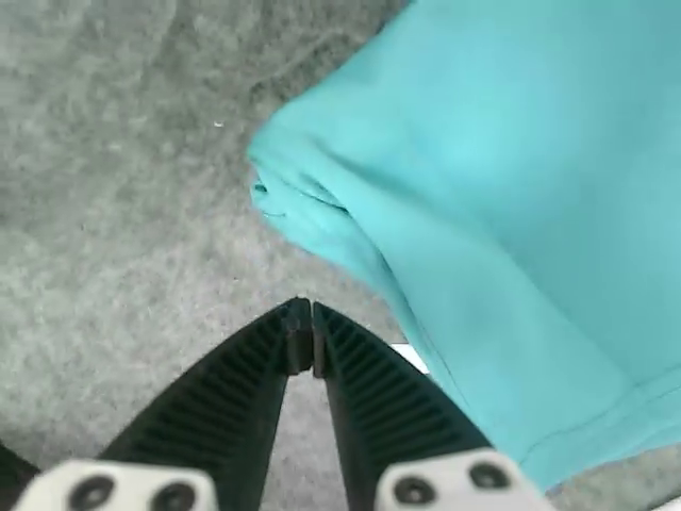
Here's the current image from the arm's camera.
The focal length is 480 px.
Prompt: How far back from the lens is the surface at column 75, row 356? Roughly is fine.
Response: 8 inches

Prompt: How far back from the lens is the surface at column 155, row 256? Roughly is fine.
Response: 7 inches

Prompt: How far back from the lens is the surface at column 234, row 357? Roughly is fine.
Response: 4 inches

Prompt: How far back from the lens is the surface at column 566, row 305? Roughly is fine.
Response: 7 inches

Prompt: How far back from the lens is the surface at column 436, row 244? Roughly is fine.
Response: 7 inches

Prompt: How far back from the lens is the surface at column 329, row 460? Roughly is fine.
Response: 8 inches

